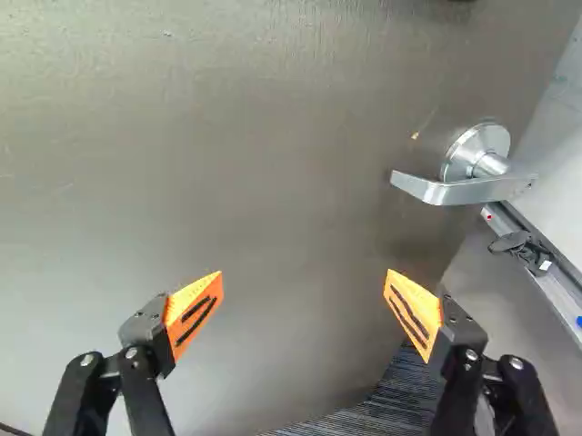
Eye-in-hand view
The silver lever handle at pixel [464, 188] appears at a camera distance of 18.6 centimetres.
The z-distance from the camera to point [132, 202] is 19.0 centimetres.
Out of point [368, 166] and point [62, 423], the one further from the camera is point [368, 166].
